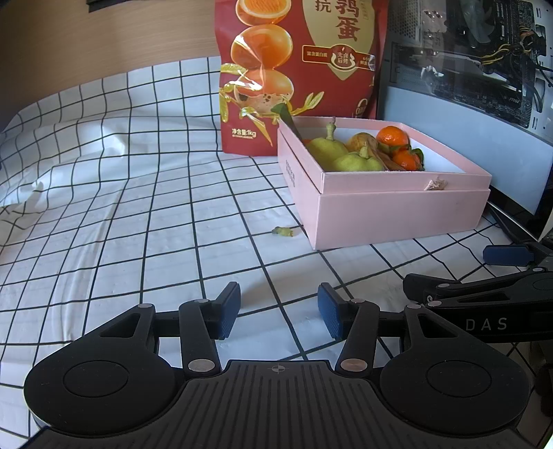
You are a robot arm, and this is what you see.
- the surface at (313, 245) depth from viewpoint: 20.7 cm.
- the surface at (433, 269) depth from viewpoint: 18.6 cm.
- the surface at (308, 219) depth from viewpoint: 21.5 cm.
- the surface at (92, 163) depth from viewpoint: 30.0 cm.
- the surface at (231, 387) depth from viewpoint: 5.3 cm.
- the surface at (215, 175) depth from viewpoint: 32.9 cm.
